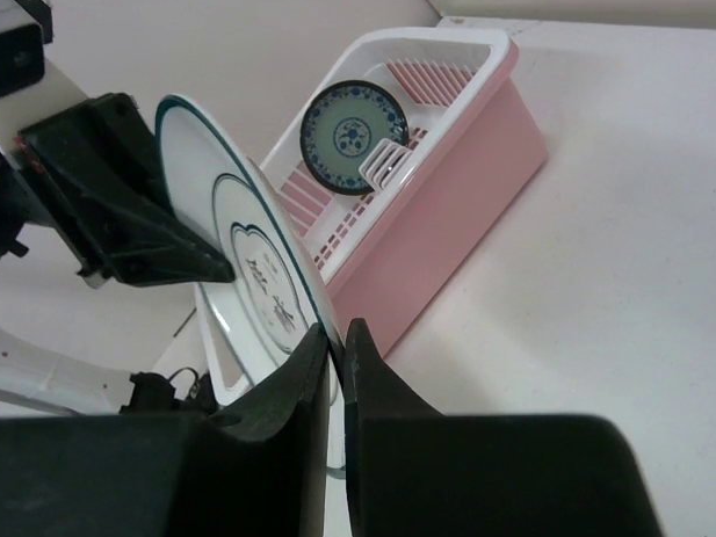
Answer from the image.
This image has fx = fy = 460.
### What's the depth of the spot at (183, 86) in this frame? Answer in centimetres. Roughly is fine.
75 centimetres

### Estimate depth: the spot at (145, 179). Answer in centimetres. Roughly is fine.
27 centimetres

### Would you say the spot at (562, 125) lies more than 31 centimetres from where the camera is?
Yes

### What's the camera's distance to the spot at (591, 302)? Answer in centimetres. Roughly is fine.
38 centimetres

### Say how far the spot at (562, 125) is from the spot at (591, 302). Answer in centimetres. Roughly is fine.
21 centimetres

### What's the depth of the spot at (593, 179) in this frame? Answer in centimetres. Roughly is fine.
44 centimetres

